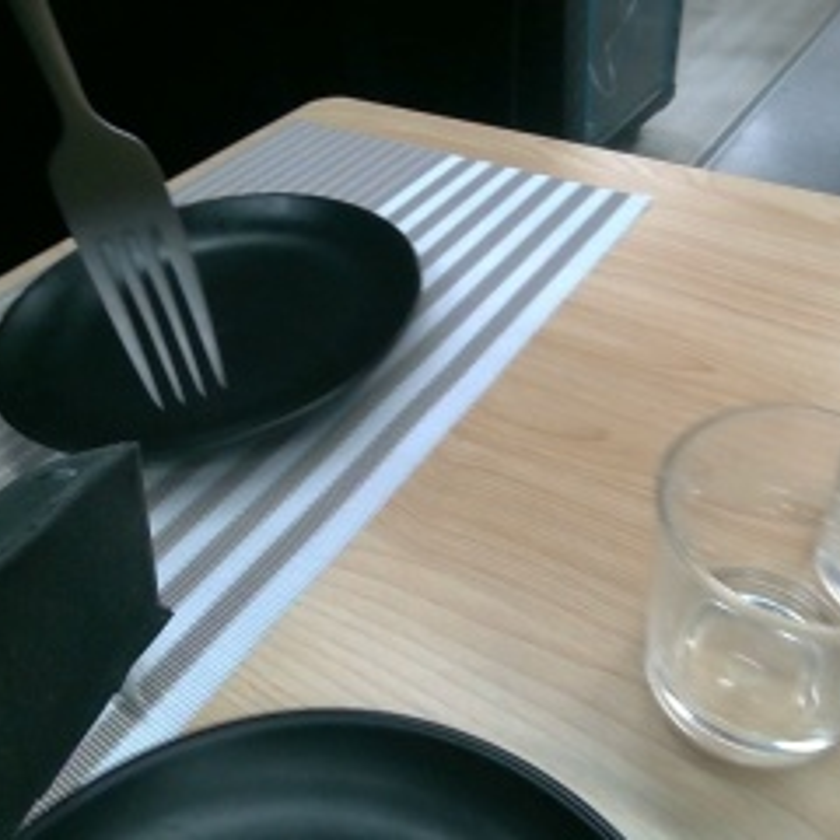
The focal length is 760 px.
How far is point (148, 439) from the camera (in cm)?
33.0
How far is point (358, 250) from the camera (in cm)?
41.6
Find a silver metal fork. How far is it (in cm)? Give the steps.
Position in the image: (110, 183)
Endpoints: (65, 213), (164, 176)
Apparent span = sqrt((164 - 65)^2 + (213 - 176)^2) = 106 px
Physical span ≈ 2.2 cm
Depth = focal length * physical span / apparent span = 760 * 2.2 / 106 = 15.8 cm
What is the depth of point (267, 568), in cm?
28.9
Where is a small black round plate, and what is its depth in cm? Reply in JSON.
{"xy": [309, 267], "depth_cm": 42.3}
